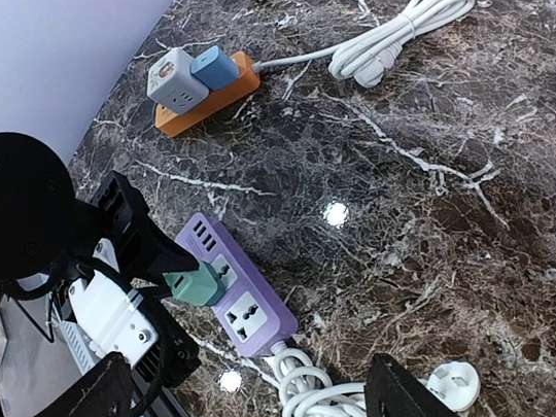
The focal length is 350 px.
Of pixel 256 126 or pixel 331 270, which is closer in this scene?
pixel 331 270

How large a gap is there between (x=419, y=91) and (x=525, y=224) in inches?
6.20

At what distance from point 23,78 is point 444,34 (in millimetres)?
749

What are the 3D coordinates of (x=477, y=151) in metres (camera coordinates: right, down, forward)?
(0.167, -0.045, 0.262)

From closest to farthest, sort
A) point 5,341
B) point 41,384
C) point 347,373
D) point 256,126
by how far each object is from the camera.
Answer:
point 347,373 < point 256,126 < point 41,384 < point 5,341

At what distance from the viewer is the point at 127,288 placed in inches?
7.06

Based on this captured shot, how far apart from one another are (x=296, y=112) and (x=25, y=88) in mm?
596

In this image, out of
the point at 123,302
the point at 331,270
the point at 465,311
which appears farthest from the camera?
the point at 331,270

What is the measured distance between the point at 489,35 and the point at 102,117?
26.89 inches

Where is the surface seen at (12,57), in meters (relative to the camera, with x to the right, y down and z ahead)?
(-0.533, -0.306, 0.527)

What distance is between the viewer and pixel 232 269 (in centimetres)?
31.6

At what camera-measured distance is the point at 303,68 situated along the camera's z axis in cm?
39.4

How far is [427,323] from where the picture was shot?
0.24 meters

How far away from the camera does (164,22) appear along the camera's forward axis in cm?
66.1

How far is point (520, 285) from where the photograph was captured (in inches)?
8.45

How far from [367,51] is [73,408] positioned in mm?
332

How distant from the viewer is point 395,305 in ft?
0.86

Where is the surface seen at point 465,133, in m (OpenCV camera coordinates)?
(0.163, -0.063, 0.272)

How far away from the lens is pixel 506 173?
24.4 cm

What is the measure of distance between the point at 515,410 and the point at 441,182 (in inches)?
7.41

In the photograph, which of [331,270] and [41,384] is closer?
[331,270]

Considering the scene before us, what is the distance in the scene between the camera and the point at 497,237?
235 mm
